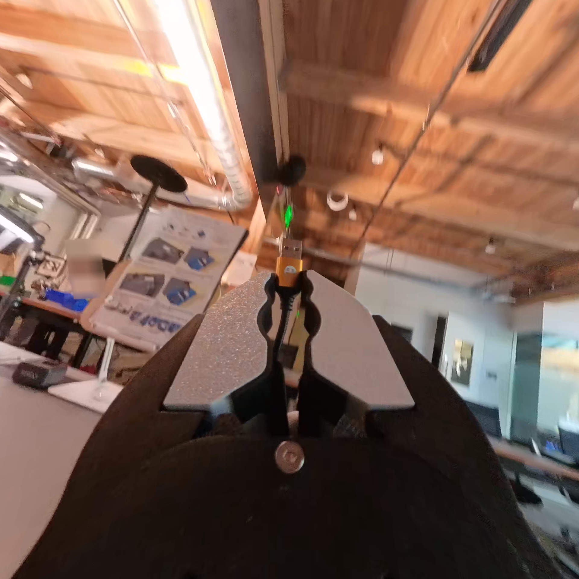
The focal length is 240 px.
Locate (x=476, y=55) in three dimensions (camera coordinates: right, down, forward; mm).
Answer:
(1213, -1519, 1580)

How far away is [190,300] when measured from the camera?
676mm

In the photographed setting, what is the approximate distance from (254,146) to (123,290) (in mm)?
1890

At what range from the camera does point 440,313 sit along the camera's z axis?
479.0 cm

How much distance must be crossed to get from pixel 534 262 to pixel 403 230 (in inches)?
87.81

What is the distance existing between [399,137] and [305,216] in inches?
85.69

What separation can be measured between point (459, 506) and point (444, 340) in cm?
539.6

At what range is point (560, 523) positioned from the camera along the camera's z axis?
2643 mm

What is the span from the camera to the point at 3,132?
3.757 metres

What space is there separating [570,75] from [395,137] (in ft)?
4.239

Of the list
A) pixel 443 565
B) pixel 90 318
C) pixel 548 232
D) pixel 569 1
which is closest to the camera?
pixel 443 565

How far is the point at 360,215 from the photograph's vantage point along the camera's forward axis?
14.122 feet

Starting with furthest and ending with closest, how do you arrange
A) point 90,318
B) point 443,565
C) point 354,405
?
point 90,318 > point 354,405 > point 443,565

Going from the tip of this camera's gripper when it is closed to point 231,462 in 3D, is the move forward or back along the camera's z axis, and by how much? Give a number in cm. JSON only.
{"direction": "back", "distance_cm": 9.6}

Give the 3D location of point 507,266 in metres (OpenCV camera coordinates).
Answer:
(3.908, -0.407, 4.345)

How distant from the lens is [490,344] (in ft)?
15.269

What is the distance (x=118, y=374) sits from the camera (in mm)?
3065

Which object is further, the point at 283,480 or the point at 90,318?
the point at 90,318

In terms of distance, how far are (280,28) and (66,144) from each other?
475.0 centimetres

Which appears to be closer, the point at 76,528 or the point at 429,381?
the point at 76,528

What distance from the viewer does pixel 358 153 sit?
306.5 centimetres

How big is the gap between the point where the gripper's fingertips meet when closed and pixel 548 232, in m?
4.502

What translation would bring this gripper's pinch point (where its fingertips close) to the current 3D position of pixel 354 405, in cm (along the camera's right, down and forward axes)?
(1.7, 3.9, -8.0)

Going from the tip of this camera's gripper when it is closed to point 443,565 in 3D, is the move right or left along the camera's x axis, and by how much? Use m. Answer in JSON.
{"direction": "right", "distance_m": 0.024}

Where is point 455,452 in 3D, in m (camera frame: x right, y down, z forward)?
(0.037, 0.037, 0.054)

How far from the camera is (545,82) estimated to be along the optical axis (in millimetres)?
1915

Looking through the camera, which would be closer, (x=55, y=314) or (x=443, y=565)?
(x=443, y=565)
